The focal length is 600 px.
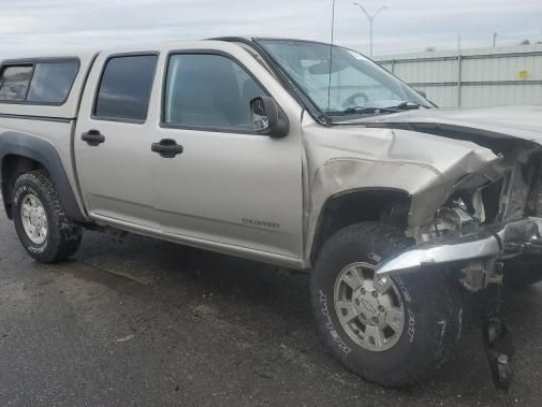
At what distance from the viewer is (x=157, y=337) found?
396 cm

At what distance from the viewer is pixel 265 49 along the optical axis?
379cm

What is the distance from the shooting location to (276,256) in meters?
3.69

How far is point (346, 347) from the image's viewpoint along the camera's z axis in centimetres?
332

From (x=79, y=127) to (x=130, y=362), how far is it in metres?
2.06

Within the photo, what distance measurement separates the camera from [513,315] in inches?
160

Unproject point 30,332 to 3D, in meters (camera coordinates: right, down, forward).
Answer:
(-1.64, 0.88, 4.16)

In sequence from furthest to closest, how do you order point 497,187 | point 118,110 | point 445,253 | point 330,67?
point 118,110, point 330,67, point 497,187, point 445,253

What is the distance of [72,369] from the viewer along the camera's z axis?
11.8 feet

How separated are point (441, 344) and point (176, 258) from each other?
321cm

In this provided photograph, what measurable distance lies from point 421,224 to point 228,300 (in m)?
2.08

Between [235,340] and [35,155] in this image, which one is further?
[35,155]

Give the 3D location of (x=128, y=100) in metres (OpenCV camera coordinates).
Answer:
(-1.06, -0.77, 4.49)

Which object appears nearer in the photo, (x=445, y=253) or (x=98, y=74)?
(x=445, y=253)

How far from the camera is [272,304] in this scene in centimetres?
444

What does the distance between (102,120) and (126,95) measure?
29 cm

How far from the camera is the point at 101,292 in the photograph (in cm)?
484

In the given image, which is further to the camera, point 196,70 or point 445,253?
point 196,70

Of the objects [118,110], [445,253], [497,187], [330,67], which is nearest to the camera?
[445,253]

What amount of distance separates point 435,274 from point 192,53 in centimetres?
222

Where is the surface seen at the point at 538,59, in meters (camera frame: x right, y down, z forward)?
(9.02, -4.85, 19.67)

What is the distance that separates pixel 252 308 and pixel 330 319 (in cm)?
110

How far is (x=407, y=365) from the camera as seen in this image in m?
3.03
